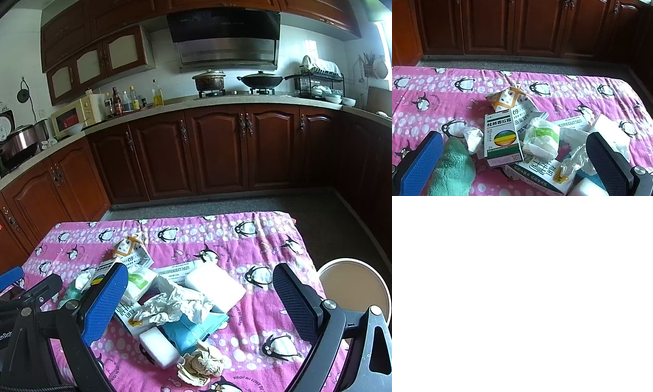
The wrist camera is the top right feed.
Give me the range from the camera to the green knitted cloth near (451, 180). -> Its depth is about 205 millimetres.
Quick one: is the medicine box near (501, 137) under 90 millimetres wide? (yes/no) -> yes
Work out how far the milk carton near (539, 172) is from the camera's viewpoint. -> It's about 229 millimetres away.
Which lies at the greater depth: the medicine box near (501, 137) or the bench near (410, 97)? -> My answer is the bench.
